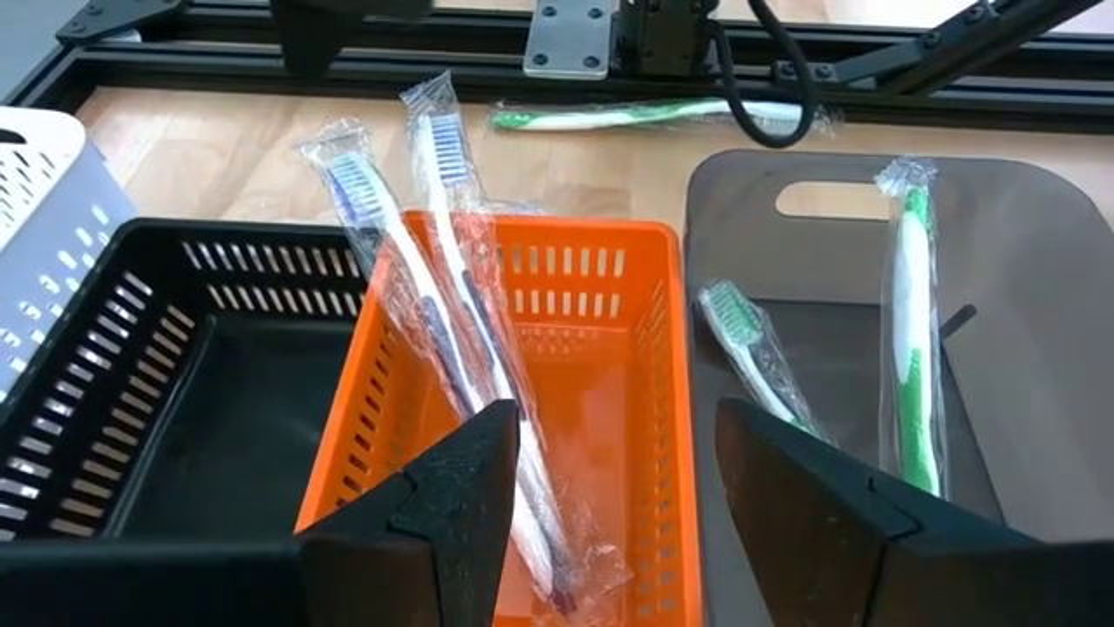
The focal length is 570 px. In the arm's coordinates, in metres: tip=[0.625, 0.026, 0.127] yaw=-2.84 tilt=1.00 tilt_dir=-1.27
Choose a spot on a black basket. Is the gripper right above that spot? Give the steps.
Black basket: at (164, 410)
Where the gripper would land: (591, 562)
Gap right in the image ≈ -0.176 m
Gap up in the image ≈ 0.060 m
Image right, in the arm's axes = (cos(yaw), sin(yaw)) = (cos(-2.84), sin(-2.84)) = (-0.955, -0.297)
Image up, in the arm's axes = (-sin(yaw), cos(yaw)) = (0.297, -0.955)
Move = gap right × image right + gap up × image up = -0.176 × (-0.955, -0.297) + 0.060 × (0.297, -0.955) = (0.186, -0.005) m
Target = tip + move = (0.625, 0.026) + (0.186, -0.005) = (0.811, 0.021) m
Distance to move = √(0.186² + (-0.005)²) = 0.186 m
Lined up (within 0.02 m)? 0.186 ≥ 0.02, so no
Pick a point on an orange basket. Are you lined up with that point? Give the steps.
Orange basket: at (589, 269)
Where the gripper would land: (591, 562)
Gap right in the image ≈ 0.002 m
Gap up in the image ≈ 0.106 m
Image right, in the arm's axes = (cos(yaw), sin(yaw)) = (cos(-2.84), sin(-2.84)) = (-0.955, -0.297)
Image up, in the arm's axes = (-sin(yaw), cos(yaw)) = (0.297, -0.955)
Move = gap right × image right + gap up × image up = 0.002 × (-0.955, -0.297) + 0.106 × (0.297, -0.955) = (0.030, -0.102) m
Target = tip + move = (0.625, 0.026) + (0.030, -0.102) = (0.655, -0.076) m
Distance to move = √(0.030² + (-0.102)²) = 0.106 m
Lined up (within 0.02 m)? 0.106 ≥ 0.02, so no
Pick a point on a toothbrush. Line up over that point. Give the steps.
Toothbrush: at (442, 155)
Where the gripper would land: (591, 562)
Gap right in the image ≈ -0.054 m
Gap up in the image ≈ 0.126 m
Image right, in the arm's axes = (cos(yaw), sin(yaw)) = (cos(-2.84), sin(-2.84)) = (-0.955, -0.297)
Image up, in the arm's axes = (-sin(yaw), cos(yaw)) = (0.297, -0.955)
Move = gap right × image right + gap up × image up = -0.054 × (-0.955, -0.297) + 0.126 × (0.297, -0.955) = (0.089, -0.104) m
Target = tip + move = (0.625, 0.026) + (0.089, -0.104) = (0.714, -0.078) m
Distance to move = √(0.089² + (-0.104)²) = 0.137 m
Lined up before moving (within 0.02 m)? 0.137 ≥ 0.02, so no
